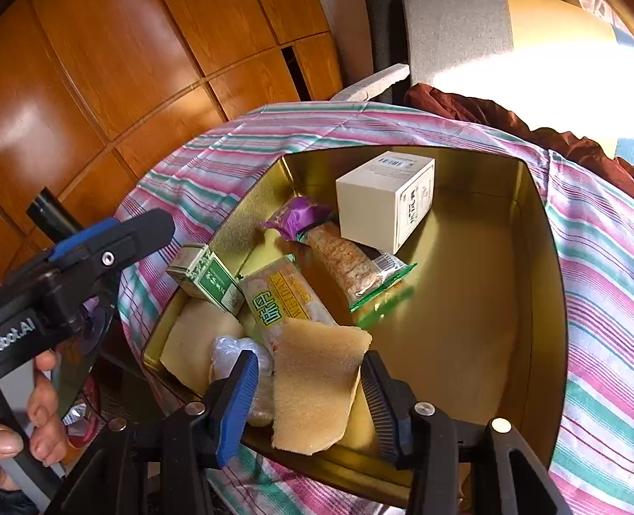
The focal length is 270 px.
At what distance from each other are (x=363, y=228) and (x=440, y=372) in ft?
0.394

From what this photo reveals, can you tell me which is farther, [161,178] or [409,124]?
[161,178]

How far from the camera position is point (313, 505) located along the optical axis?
0.379 feet

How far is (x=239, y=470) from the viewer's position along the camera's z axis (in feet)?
0.470

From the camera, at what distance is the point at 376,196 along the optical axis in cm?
18.2

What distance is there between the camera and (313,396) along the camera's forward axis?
0.114 m

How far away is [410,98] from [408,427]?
0.552m

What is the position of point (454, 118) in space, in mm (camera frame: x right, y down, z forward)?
(259, -269, 416)

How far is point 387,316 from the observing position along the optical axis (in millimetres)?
196

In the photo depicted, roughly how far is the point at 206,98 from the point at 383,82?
586 millimetres

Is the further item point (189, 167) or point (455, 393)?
point (189, 167)

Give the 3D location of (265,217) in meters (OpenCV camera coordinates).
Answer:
(-0.057, -0.045, 0.301)

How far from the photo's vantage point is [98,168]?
22.75 inches

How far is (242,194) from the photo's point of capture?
0.378m

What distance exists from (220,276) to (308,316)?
81mm

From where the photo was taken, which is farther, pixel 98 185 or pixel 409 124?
pixel 98 185

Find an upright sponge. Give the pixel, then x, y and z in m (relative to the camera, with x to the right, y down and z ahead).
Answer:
(315, 382), at (-0.001, 0.058, 0.117)

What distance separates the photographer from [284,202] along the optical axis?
0.328m
